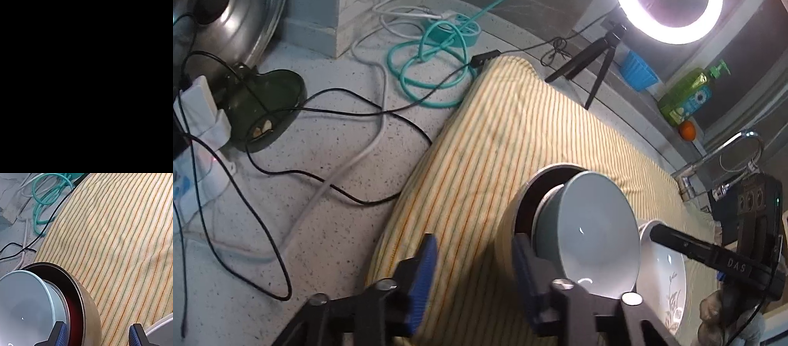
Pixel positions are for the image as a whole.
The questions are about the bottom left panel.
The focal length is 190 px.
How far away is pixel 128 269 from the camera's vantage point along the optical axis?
0.228m

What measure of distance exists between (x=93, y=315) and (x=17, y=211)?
448mm

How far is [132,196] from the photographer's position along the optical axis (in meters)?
0.288

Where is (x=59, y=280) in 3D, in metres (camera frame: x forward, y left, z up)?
(0.180, 0.026, -0.020)

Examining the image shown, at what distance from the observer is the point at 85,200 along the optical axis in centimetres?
33.7

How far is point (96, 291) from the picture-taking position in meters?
0.238

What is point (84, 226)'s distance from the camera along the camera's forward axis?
0.990 ft

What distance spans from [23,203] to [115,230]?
36.5 cm

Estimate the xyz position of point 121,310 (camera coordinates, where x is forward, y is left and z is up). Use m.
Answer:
(0.206, -0.039, -0.057)

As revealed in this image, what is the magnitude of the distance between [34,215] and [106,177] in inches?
8.34

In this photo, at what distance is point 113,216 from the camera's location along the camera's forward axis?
28.3cm

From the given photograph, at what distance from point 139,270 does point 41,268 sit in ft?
0.364

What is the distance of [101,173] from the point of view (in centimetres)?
36.2

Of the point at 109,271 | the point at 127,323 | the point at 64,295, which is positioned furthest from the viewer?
the point at 109,271

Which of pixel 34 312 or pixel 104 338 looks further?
pixel 104 338

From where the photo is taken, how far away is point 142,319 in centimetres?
19.1

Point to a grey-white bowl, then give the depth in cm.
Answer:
[16, 315], 18.5 cm

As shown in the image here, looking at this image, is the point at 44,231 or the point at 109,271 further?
the point at 44,231
